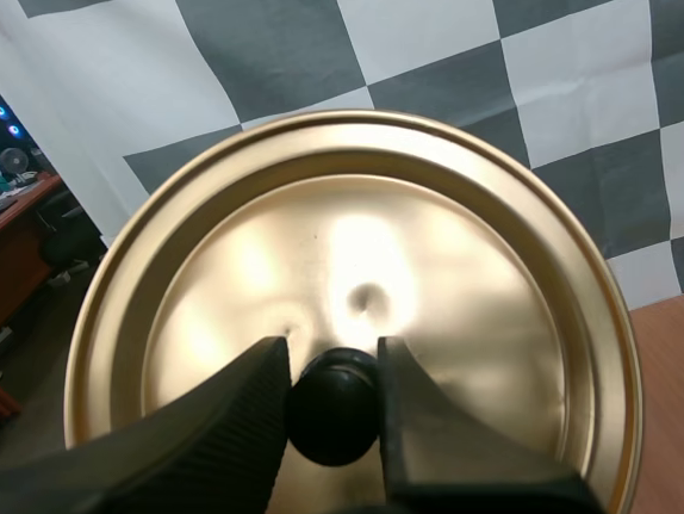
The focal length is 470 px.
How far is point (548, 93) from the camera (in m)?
0.534
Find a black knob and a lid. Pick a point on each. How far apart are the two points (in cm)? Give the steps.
Black knob: pixel (331, 406), depth ≈ 11.4 cm
Lid: pixel (329, 229), depth ≈ 15.5 cm
Offset in the image plane ≈ 4.4 cm
Depth offset = 15.5 - 11.4 = 4.1 cm
Distance = √(offset in the image plane² + depth offset²) = √(4.4² + 4.1²) = 6.0 cm
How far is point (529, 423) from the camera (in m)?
0.141
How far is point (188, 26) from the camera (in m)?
0.483
